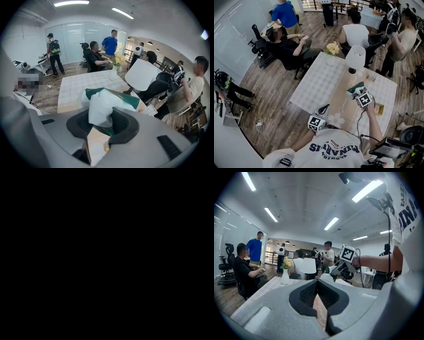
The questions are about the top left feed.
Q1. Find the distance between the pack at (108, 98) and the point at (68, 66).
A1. approx. 11.6 ft

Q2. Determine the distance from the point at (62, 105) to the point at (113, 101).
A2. approx. 1.6 ft

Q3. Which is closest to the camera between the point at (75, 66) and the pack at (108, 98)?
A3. the pack at (108, 98)

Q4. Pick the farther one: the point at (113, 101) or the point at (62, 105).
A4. the point at (62, 105)

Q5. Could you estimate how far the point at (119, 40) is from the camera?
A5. approx. 9.7 ft

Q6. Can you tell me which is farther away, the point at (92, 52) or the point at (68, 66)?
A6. the point at (68, 66)

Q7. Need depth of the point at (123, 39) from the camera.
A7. approx. 9.7 ft

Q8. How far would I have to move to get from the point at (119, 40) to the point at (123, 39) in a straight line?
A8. approx. 1.3 ft

